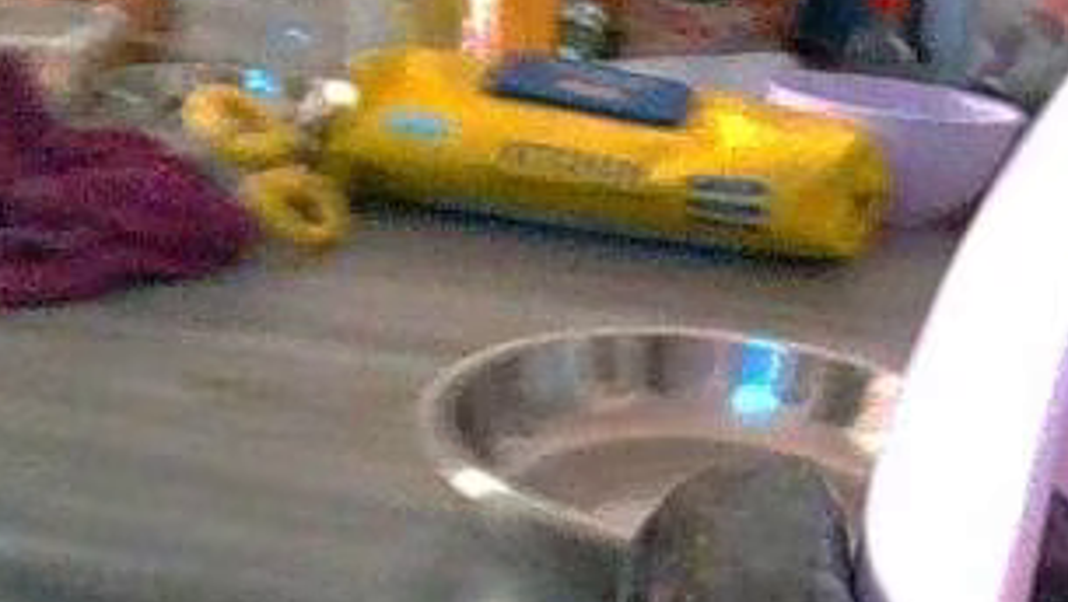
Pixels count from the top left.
If the wrist turned the camera toward the maroon cloth located at column 36, row 211, would it be turning right or left? left
Which way should the camera pan to push the maroon cloth located at column 36, row 211 out of the frame as quickly as possible: right or left? right
